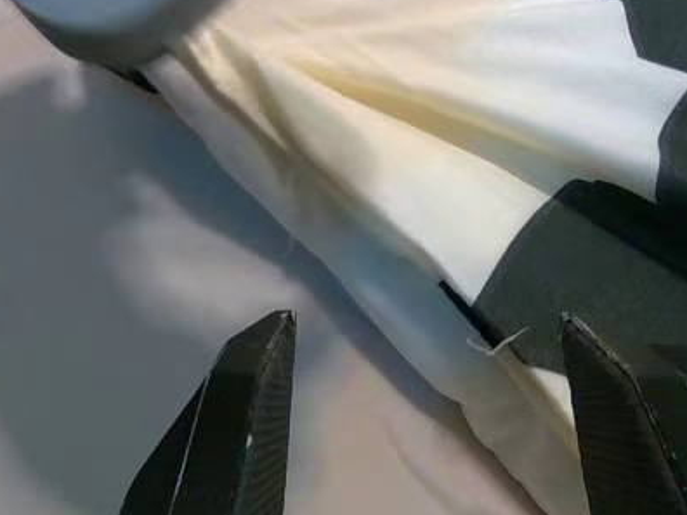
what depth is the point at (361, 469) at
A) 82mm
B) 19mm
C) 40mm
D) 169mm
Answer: D)
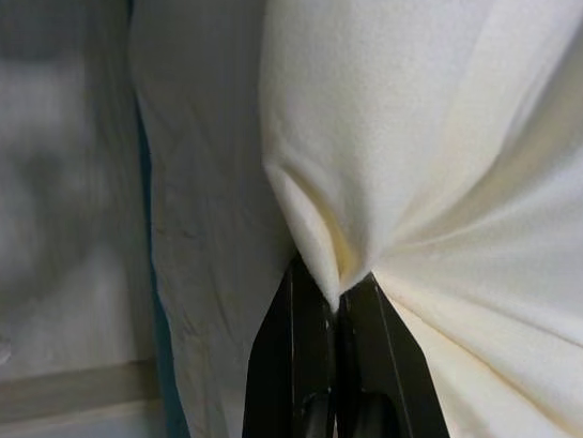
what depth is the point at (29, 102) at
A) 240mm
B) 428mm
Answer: B)
